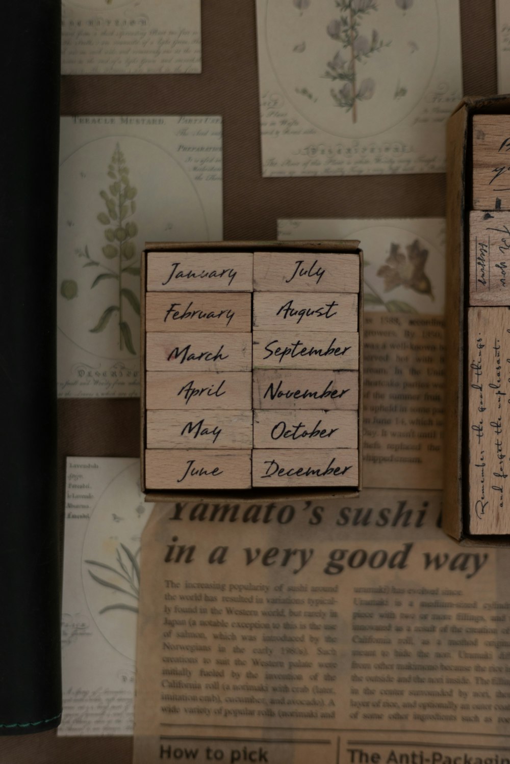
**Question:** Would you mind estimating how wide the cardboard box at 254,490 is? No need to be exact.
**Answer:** 61 millimetres

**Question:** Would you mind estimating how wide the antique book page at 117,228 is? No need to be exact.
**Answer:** 50 millimetres

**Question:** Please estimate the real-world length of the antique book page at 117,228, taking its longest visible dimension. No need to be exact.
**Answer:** 89 millimetres

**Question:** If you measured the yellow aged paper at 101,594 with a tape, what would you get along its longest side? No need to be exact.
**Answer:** 84 millimetres

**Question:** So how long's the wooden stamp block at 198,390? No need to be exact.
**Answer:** 29 millimetres

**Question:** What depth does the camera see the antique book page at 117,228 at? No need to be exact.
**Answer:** 262 millimetres

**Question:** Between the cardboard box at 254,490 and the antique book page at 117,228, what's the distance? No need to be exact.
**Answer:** 91 millimetres

